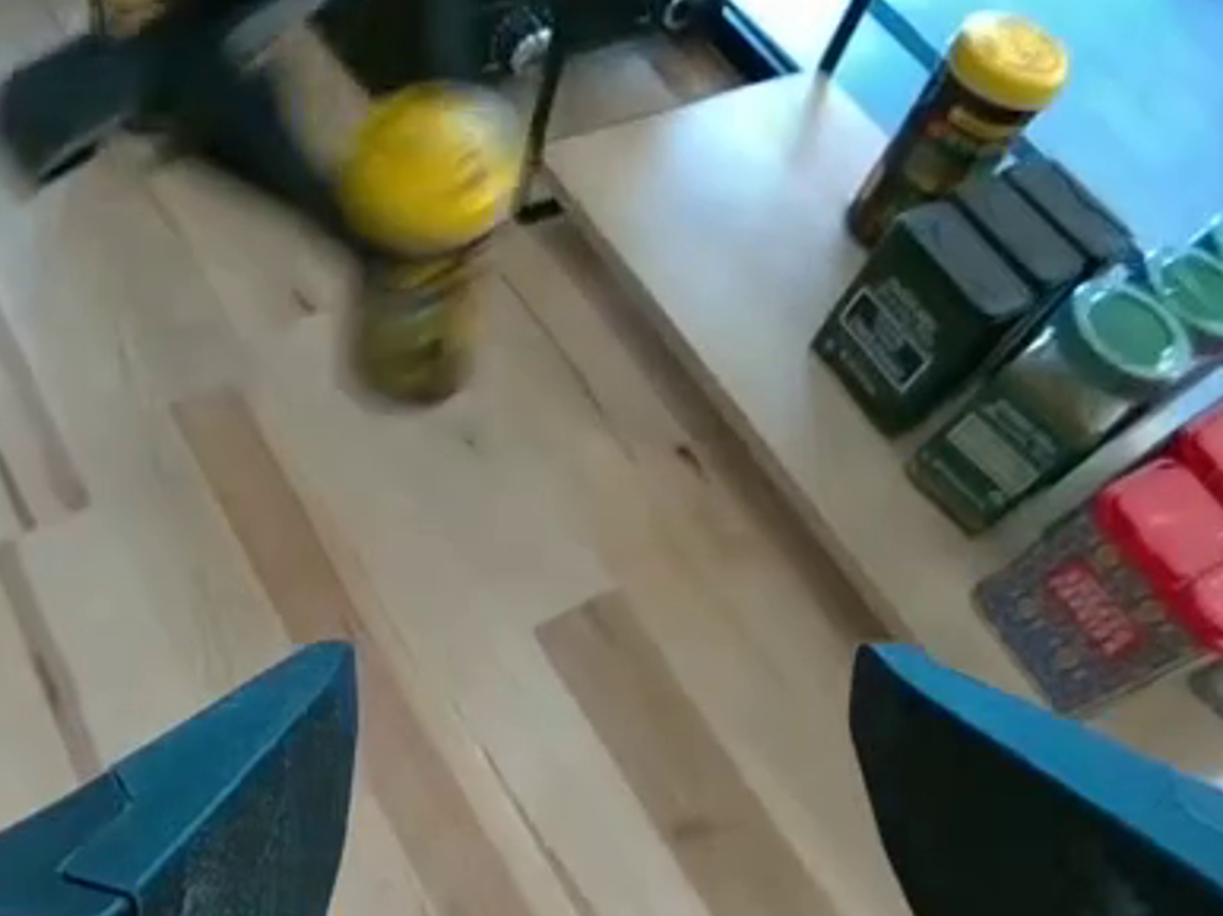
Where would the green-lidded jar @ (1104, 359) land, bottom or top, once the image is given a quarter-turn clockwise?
Bottom.

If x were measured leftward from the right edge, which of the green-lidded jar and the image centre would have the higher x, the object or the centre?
The centre.

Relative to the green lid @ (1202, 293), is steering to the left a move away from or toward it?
Away from.

